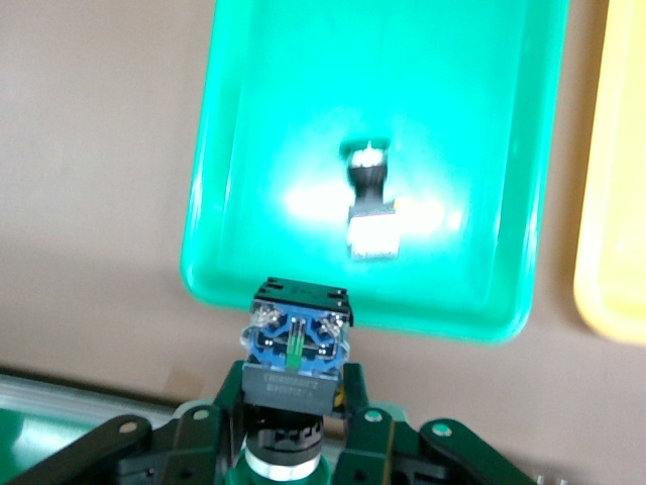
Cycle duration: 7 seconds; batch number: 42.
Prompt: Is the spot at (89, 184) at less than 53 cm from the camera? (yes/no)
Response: Yes

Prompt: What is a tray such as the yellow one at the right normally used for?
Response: It is normally used for holding or sorting items.

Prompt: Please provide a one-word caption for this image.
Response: Gripping

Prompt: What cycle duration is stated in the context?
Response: 7 seconds

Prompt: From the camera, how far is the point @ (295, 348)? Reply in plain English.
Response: Maybe 13.9 cm.

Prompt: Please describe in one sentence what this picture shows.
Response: A black gripper holds a small component with a blue, black and grey body near the edge of a green tray that contains another small component, with part of a yellow tray visible at the right.

